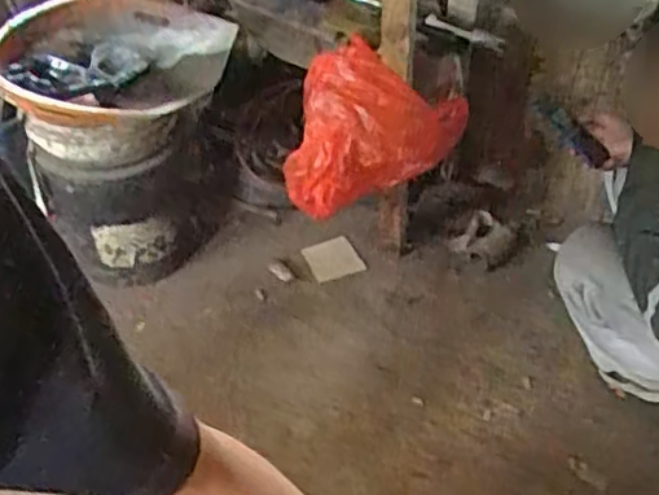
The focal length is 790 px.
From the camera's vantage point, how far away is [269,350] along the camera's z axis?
5.176 ft

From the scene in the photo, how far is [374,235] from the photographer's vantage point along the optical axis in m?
1.895

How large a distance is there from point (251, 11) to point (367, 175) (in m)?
0.447

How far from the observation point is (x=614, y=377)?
1463 millimetres

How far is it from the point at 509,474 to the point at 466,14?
0.977m

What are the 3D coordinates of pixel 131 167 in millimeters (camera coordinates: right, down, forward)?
(-399, -160, 1600)

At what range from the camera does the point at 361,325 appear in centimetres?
174.9

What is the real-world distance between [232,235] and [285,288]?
202 mm

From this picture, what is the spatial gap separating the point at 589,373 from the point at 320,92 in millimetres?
804

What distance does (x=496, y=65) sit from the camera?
1.684 meters

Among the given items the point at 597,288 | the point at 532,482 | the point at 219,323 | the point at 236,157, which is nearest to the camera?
the point at 597,288

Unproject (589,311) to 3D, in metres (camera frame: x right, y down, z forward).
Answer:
(0.432, 0.107, 1.292)

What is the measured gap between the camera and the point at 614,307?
1.260 metres

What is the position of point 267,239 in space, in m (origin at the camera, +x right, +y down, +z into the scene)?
(-0.149, -0.020, 1.897)

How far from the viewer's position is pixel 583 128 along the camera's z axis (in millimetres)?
1466

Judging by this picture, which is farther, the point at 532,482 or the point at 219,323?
the point at 219,323

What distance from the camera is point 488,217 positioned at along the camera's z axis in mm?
1904

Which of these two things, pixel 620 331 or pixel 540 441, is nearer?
pixel 620 331

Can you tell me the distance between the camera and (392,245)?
74.18 inches

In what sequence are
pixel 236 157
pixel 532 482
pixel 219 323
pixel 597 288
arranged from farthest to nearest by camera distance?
pixel 236 157 → pixel 219 323 → pixel 532 482 → pixel 597 288

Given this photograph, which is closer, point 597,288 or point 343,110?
point 597,288

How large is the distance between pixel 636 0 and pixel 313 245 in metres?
0.992

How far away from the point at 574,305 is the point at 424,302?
1.843ft
